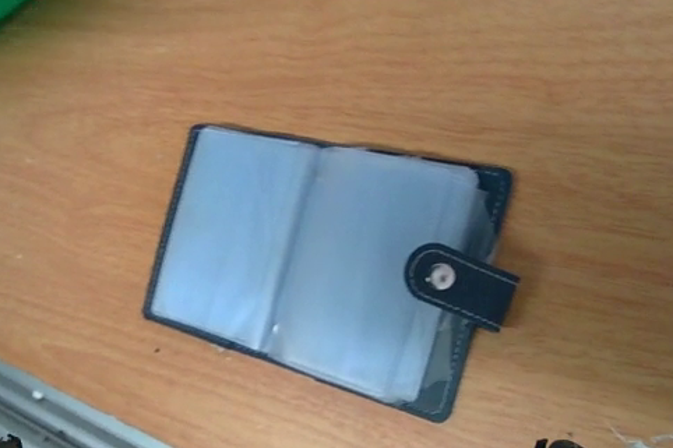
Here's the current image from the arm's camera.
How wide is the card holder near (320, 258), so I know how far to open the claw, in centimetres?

9.9 centimetres.

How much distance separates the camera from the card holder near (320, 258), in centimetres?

23.7 centimetres.

